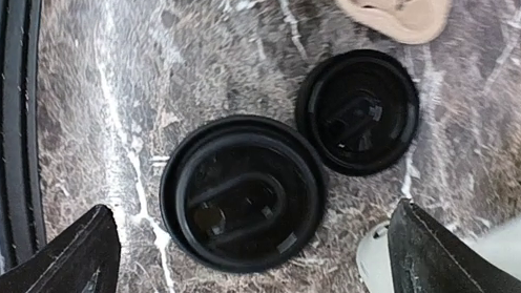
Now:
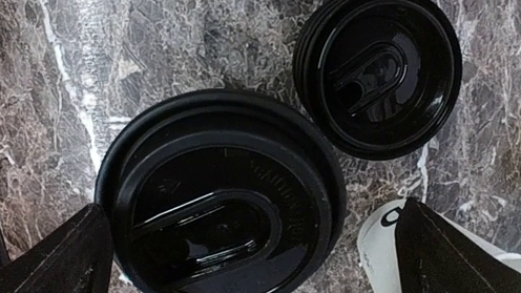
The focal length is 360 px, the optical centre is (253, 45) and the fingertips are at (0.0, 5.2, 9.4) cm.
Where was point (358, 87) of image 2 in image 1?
[343, 124]
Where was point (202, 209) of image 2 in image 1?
[233, 187]
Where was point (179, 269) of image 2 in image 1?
[216, 230]
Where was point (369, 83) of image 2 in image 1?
[351, 121]
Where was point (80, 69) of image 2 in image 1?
[130, 119]
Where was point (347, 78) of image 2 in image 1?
[333, 118]
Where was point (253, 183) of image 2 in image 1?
[264, 167]
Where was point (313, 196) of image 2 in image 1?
[305, 180]
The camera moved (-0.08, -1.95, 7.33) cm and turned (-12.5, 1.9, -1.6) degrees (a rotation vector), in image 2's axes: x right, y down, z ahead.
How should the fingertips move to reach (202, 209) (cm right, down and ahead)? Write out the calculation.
Match in image 1: (233, 187)
Lens distortion: large, but it mostly cancels out here
Corrected for the turn = (233, 187) rotated by (12.5, -1.9, 1.6) degrees = (220, 102)
Disparity in y = 102 - 209 = -107 px
Pixels from centre = 102 - 45 = 57 px
Depth = (focal length * move down - pixels from centre * move ahead) / disparity = (360 * (-1.95) - 57 * 7.33) / (-107) = (-702 - 417.81) / (-107) = -1119.81 / (-107) = 10.5 cm
Right of the camera ~ -1.6 cm
Down from the camera ~ 5.2 cm
From the fingertips = (right, down, depth) - fingertips = (-1.6, 5.2, 10.5) - (0.0, 5.2, 9.4) = (-1.6, 0.0, 1.1) cm
Between the fingers? maybe
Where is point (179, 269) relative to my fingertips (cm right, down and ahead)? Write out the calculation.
Match in image 1: (216, 230)
Lens distortion: too large to triangulate
Depth by eye ~ 10.1 cm
Right of the camera ~ -2.5 cm
Down from the camera ~ 7.3 cm
From the fingertips = (right, down, depth) - fingertips = (-2.5, 7.3, 10.1) - (0.0, 5.2, 9.4) = (-2.5, 2.1, 0.7) cm
Between the fingers? no
